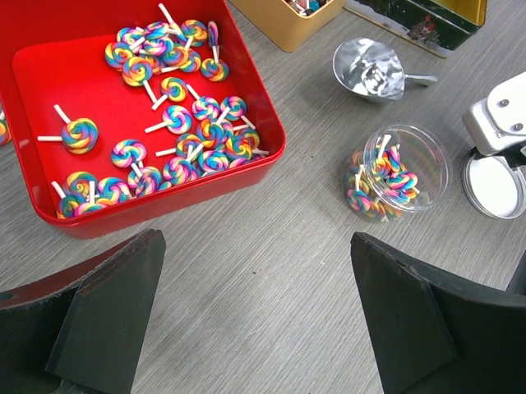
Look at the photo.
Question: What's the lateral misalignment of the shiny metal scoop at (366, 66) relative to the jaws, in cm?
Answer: 11 cm right

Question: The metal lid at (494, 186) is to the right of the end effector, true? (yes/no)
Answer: yes

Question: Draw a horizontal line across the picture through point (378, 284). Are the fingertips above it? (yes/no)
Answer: yes

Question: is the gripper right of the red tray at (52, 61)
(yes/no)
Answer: yes

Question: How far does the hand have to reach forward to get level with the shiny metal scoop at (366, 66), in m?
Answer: 0.24 m

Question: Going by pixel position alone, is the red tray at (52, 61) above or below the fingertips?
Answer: above

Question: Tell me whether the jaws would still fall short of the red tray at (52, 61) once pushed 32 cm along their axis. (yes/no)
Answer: no

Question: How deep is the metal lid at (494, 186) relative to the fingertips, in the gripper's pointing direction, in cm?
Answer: 17 cm

